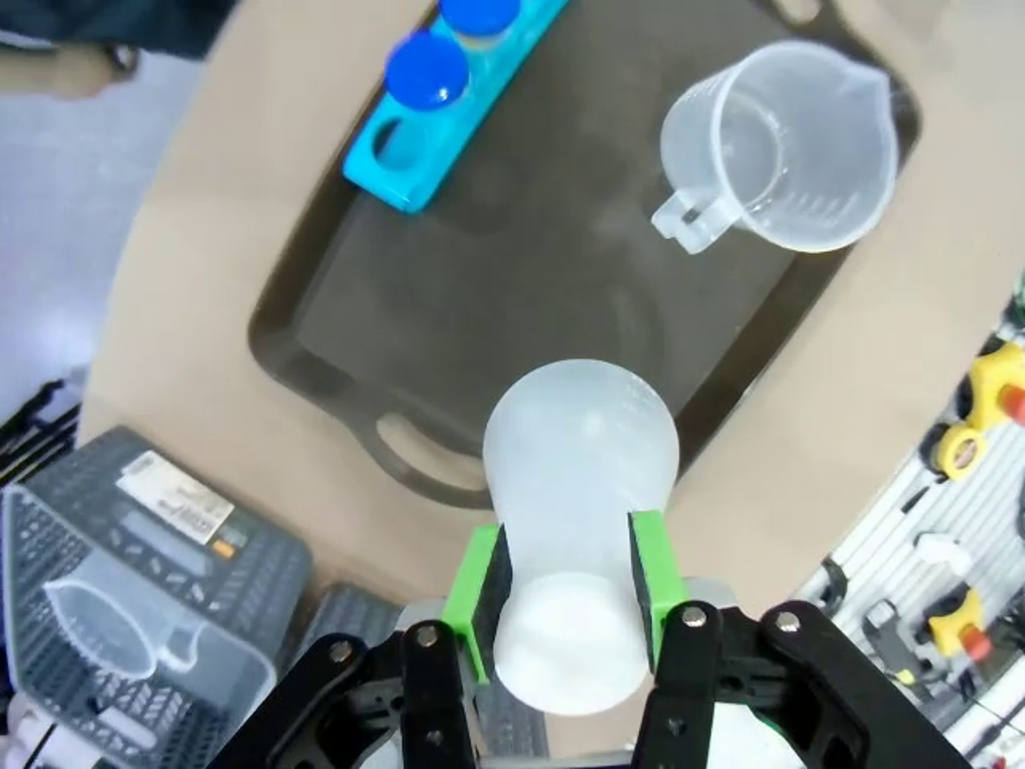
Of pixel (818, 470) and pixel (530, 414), pixel (530, 414) is higher.
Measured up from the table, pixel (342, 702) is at 28.9 centimeters.
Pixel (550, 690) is 26.7 centimeters above the table.
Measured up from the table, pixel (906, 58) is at 0.0 centimeters.
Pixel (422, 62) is 11.8 centimeters above the table.
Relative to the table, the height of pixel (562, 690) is 26.7 centimeters.
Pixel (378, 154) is 5.6 centimeters above the table.
